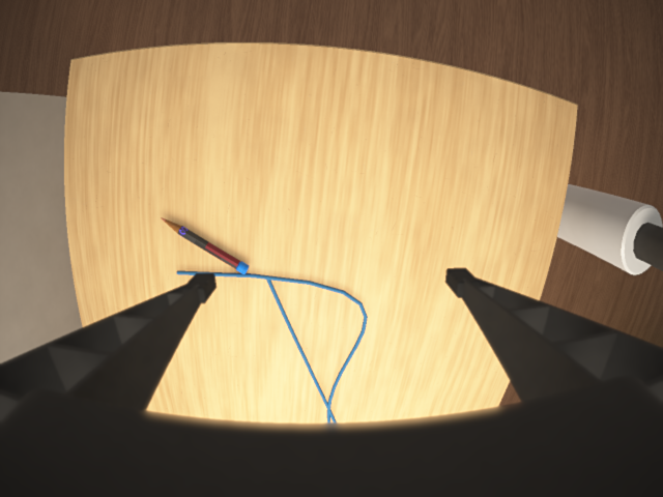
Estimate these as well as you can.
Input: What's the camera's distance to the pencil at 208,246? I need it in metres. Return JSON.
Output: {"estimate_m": 0.312}
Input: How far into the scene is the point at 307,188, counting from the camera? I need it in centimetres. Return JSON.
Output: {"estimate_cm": 30.7}
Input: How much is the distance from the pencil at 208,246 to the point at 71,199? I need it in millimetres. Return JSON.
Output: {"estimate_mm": 183}
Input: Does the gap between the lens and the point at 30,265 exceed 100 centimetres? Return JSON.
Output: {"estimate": false}
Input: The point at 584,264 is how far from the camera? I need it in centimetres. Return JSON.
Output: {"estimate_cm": 98.0}
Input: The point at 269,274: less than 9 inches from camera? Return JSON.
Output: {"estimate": false}
